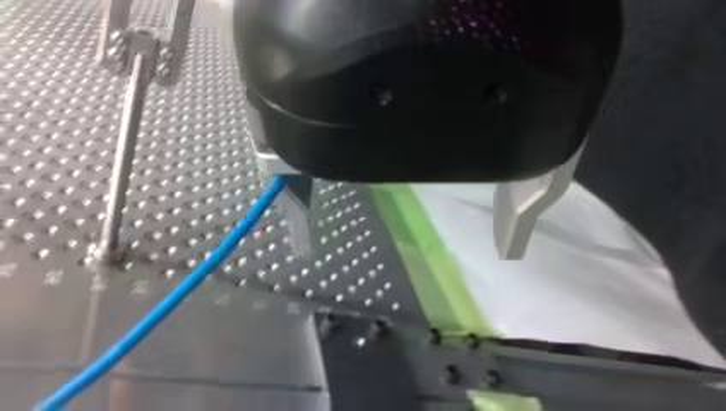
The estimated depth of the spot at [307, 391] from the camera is 0.25 m.
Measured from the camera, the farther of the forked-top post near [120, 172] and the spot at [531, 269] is the spot at [531, 269].
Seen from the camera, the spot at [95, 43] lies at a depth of 0.49 m.
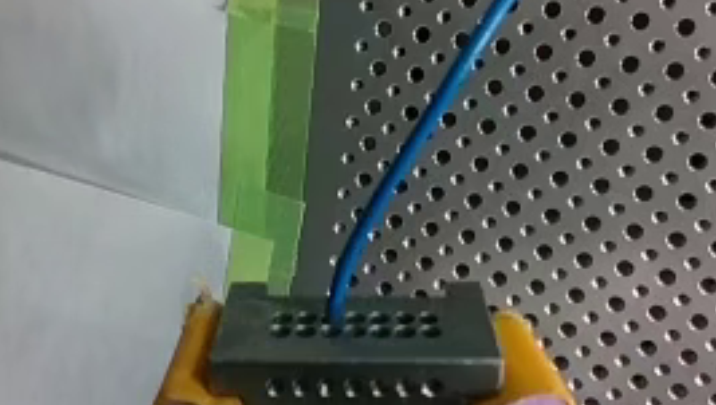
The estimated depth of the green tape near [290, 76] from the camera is 0.43 m.
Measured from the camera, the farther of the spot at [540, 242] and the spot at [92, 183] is the spot at [92, 183].
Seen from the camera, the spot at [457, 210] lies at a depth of 0.43 m.
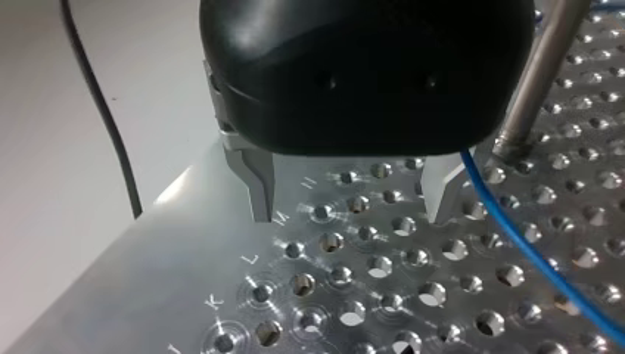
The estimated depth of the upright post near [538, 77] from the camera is 0.16 m.
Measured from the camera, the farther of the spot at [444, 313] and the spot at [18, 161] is the spot at [18, 161].
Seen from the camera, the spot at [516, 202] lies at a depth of 0.18 m.
